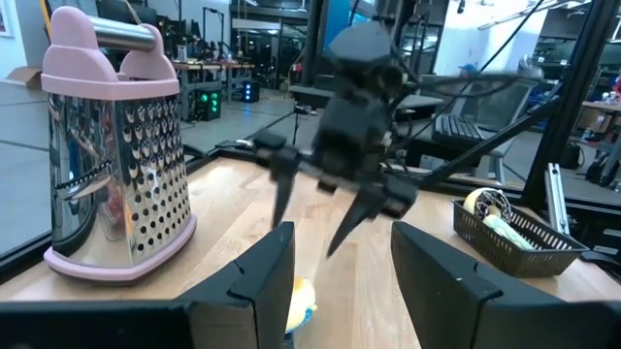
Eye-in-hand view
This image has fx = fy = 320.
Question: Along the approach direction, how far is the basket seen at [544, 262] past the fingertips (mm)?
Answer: Approx. 257 mm.

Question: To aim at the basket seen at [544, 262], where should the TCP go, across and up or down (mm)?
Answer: 299 mm right, then 193 mm down.

